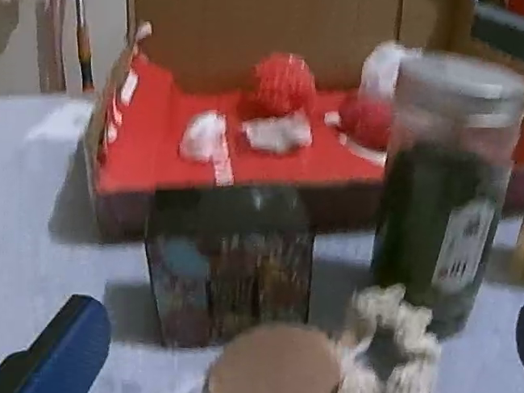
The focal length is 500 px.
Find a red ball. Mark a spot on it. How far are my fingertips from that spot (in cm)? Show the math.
Where the fingertips would meet: pixel (310, 286), depth ≈ 13.1 cm
Red ball: pixel (285, 83), depth ≈ 42.5 cm
Forward = object depth − fingertip depth = 42.5 − 13.1 = 29.4 cm
Right of the fingertips ≈ -2.2 cm
Down from the fingertips ≈ -9.9 cm
Total distance = √(forward² + right² + down²) = √(29.4² + (-2.2)² + (-9.9)²) = 31.1 cm
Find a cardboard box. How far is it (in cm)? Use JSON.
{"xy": [218, 18], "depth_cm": 47.6}
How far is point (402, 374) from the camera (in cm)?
17.5
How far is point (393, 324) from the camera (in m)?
0.20
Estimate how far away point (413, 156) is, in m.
0.20
